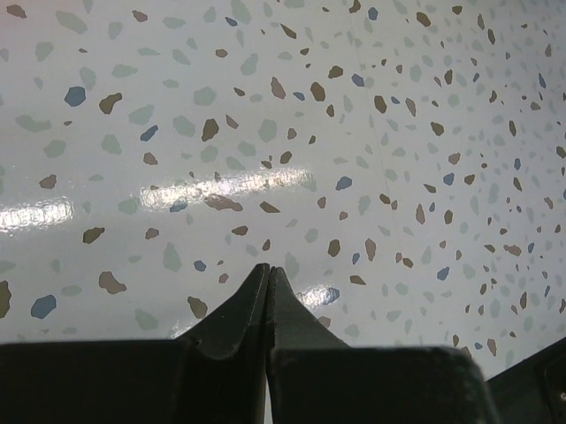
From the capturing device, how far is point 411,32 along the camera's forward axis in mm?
376

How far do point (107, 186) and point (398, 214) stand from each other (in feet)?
0.845

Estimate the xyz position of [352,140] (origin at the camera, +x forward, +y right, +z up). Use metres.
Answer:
(0.329, 0.061, 0.071)

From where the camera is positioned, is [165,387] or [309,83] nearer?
[165,387]

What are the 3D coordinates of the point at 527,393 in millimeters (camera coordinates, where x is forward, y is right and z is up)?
(381, 266, -200)

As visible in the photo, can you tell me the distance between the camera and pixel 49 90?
0.771ft

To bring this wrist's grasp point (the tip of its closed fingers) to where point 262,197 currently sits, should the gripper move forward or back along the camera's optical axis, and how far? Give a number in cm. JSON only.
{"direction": "forward", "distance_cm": 13.9}

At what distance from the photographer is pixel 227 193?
27.6 centimetres

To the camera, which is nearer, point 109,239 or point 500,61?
point 109,239

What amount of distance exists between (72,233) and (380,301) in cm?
25.9

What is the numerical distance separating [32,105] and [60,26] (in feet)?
0.204

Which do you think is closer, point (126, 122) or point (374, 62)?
point (126, 122)

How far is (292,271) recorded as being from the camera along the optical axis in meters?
0.291

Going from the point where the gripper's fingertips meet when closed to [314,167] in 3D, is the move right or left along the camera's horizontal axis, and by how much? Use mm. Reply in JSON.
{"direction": "right", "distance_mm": 31}

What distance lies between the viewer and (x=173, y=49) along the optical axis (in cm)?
27.2

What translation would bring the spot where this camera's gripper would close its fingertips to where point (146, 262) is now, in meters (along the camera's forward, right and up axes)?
(0.099, -0.094, -0.010)

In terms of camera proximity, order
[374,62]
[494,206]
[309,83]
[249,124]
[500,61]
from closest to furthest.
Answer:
[249,124]
[309,83]
[374,62]
[494,206]
[500,61]

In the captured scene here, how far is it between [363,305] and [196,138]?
0.672ft

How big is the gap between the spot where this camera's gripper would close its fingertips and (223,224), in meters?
0.132

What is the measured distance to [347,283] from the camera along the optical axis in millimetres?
310

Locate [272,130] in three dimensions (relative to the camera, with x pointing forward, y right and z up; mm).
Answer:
(298, -14, 73)

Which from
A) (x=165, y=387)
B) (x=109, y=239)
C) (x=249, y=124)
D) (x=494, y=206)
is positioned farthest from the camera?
(x=494, y=206)

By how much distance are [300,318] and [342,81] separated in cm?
29.4

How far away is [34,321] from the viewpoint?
0.715ft

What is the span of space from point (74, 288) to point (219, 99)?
176 millimetres

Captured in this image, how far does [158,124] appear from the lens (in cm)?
26.1

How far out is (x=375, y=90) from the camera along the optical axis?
13.66 inches
